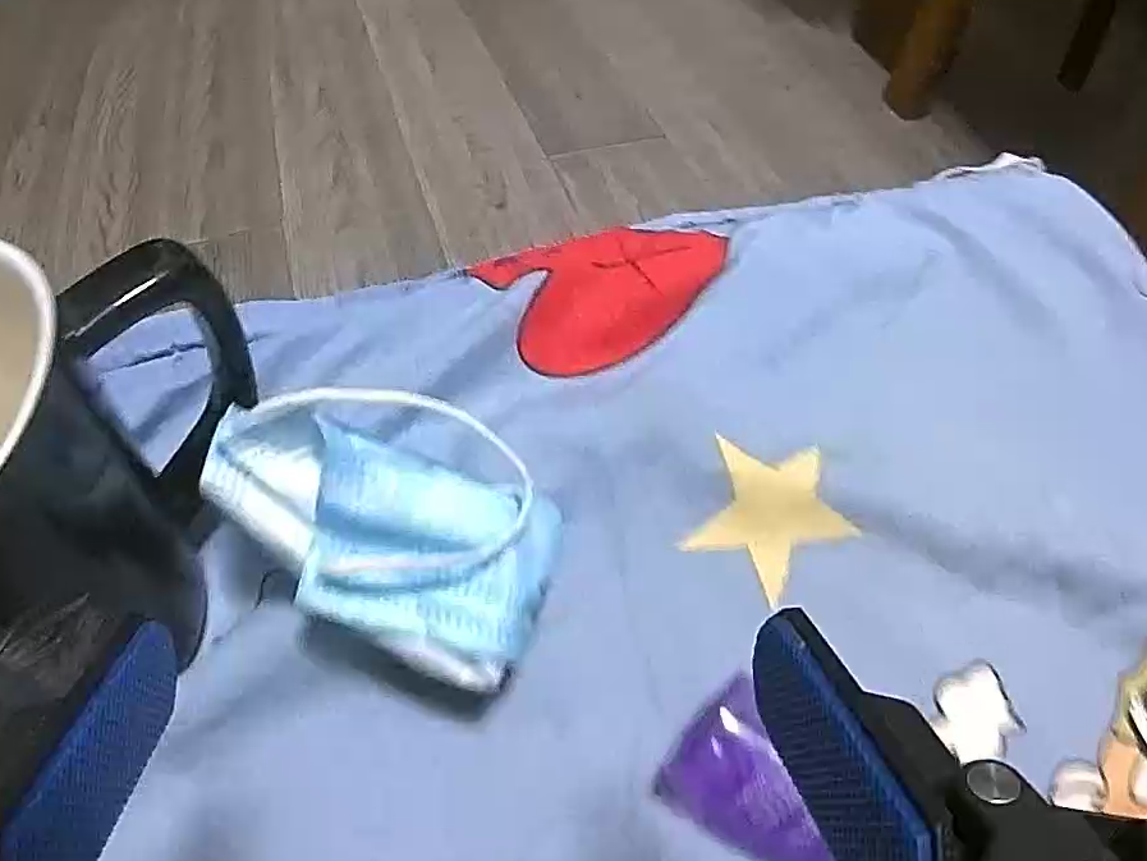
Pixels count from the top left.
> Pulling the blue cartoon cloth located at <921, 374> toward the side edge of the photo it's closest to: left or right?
right
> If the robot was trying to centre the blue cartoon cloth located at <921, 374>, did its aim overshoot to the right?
no
